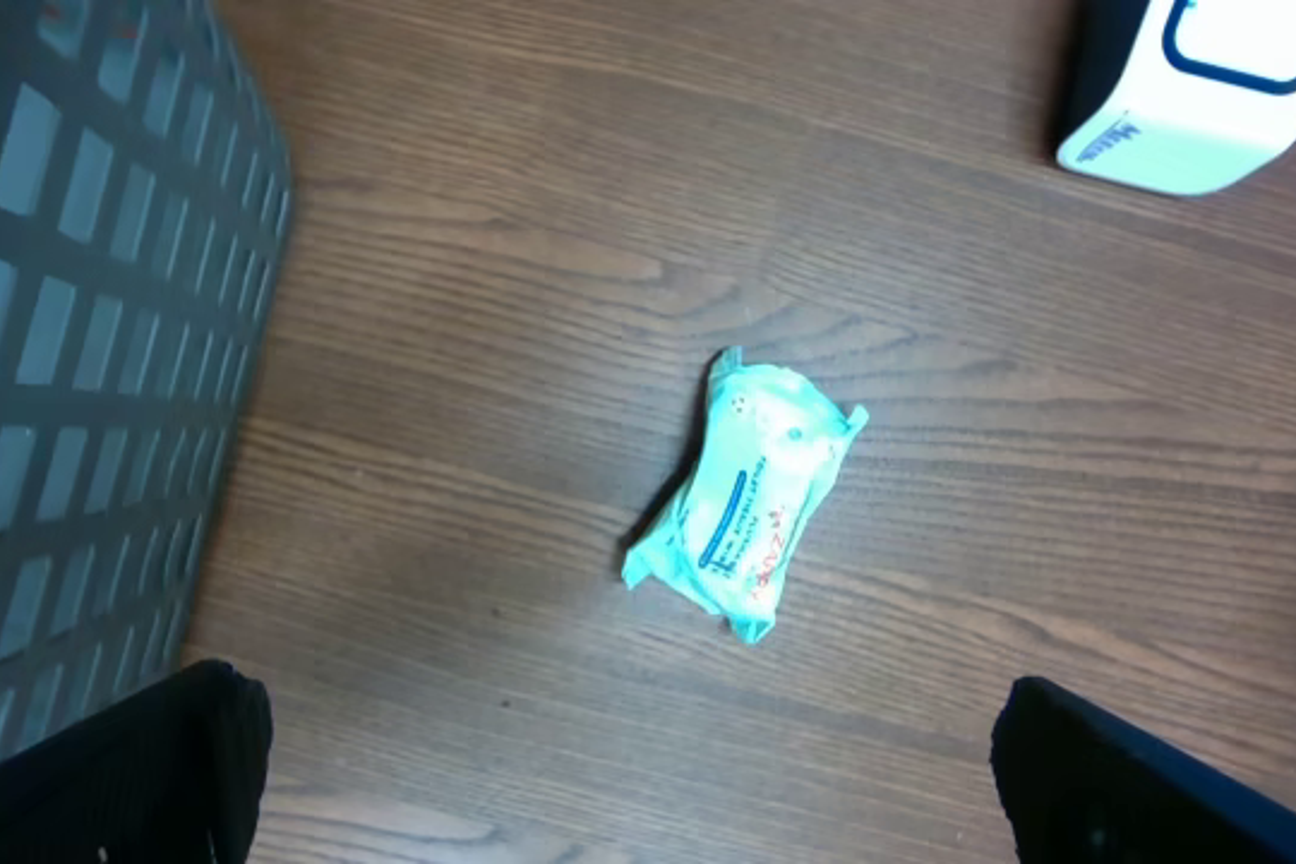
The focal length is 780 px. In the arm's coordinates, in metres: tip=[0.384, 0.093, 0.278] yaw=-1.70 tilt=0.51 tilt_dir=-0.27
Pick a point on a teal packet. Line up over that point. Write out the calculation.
Teal packet: at (714, 548)
Spot straight below the gripper: (576, 531)
Gap right in the image ≈ 0.061 m
Gap up in the image ≈ -0.005 m
Image right, in the arm's axes = (cos(yaw), sin(yaw)) = (cos(-1.70), sin(-1.70)) = (-0.129, -0.992)
Image up, in the arm's axes = (-sin(yaw), cos(yaw)) = (0.992, -0.129)
Move = gap right × image right + gap up × image up = 0.061 × (-0.129, -0.992) + (-0.005) × (0.992, -0.129) = (-0.013, -0.060) m
Goal = tip + move = (0.384, 0.093) + (-0.013, -0.060) = (0.371, 0.033) m
Distance to move = √((-0.013)² + (-0.060)²) = 0.061 m
Lined up before moving (within 0.02 m)? 0.061 ≥ 0.02, so no
